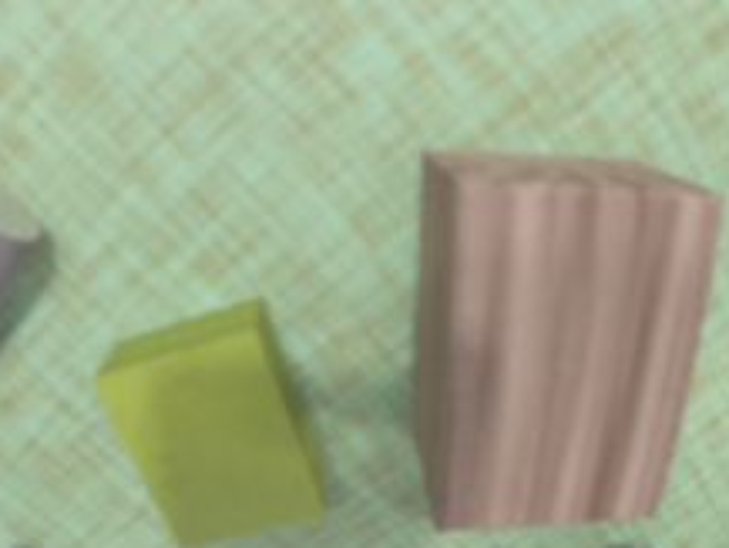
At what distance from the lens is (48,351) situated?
101 millimetres

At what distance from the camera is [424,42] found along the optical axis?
92mm

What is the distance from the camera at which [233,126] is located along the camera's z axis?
0.093 m

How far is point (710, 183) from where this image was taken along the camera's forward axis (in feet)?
0.329

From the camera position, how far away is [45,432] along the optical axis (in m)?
0.106

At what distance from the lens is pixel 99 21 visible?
0.087 m
